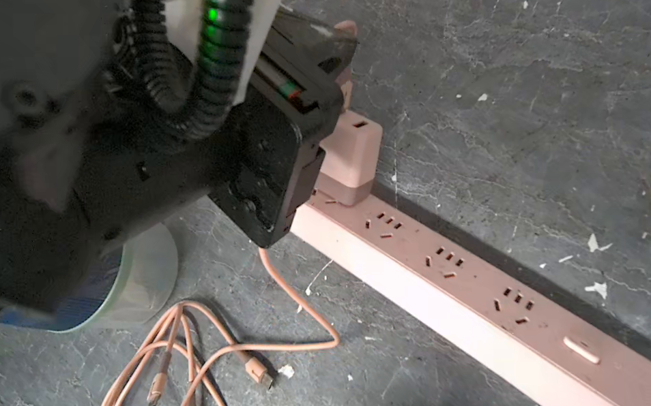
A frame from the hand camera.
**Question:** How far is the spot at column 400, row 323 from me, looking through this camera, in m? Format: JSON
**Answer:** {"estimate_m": 0.284}

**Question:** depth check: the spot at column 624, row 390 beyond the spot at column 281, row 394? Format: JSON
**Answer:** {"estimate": false}

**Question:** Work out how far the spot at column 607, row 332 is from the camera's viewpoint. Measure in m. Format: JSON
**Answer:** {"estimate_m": 0.239}

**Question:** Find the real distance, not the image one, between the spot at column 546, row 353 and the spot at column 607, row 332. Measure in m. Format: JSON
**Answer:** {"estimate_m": 0.049}

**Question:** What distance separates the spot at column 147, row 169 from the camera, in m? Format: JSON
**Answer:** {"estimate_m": 0.149}

